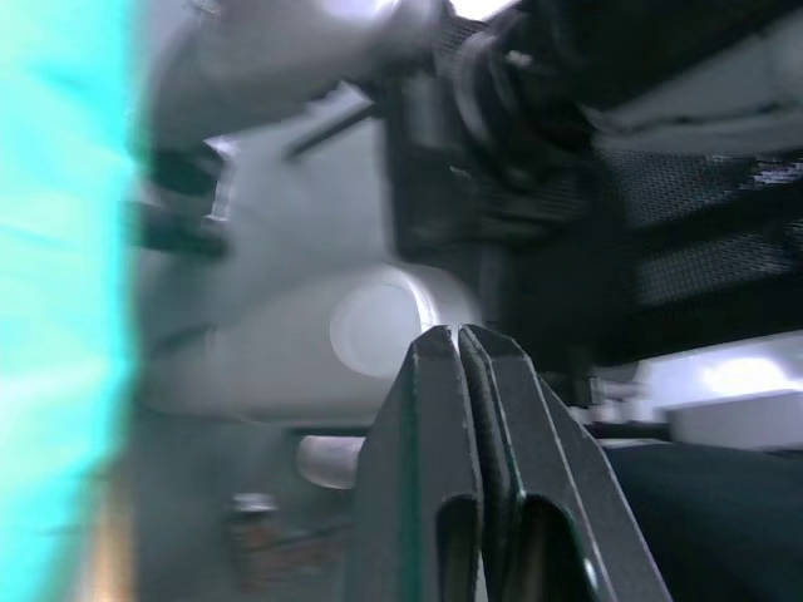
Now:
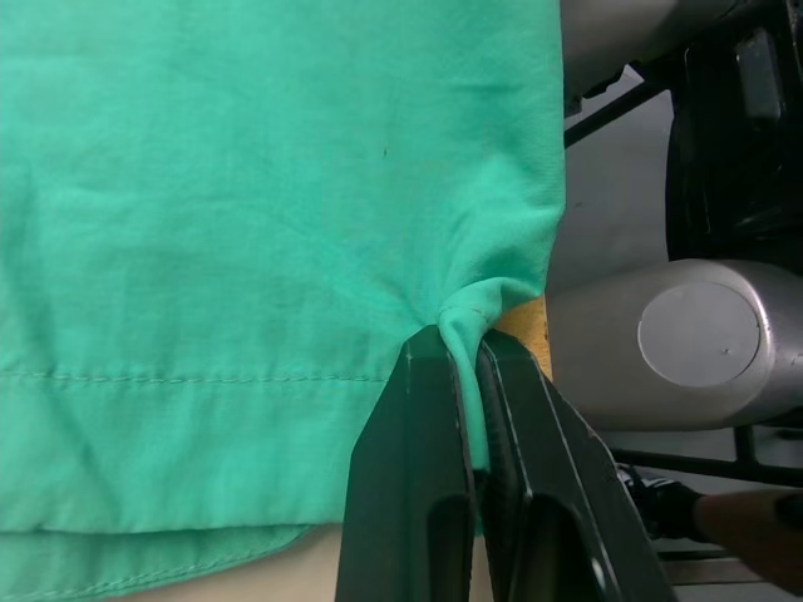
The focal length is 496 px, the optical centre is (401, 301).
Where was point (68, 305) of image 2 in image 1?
out of view
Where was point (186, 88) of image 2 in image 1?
out of view
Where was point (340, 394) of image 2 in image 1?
out of view
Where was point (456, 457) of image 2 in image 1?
on the gripper
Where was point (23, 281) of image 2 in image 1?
out of view
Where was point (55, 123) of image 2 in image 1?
out of view
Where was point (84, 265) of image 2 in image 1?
out of view
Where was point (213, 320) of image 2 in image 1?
out of view
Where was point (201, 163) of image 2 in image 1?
out of view
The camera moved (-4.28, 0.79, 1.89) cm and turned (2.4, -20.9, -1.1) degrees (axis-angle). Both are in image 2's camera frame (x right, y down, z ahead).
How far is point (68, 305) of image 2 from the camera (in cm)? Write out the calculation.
Match in image 1: out of view, so can't triangulate
Depth ≈ 8.7 cm
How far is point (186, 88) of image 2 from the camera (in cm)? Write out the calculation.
Match in image 1: out of view, so can't triangulate
Depth ≈ 10.2 cm
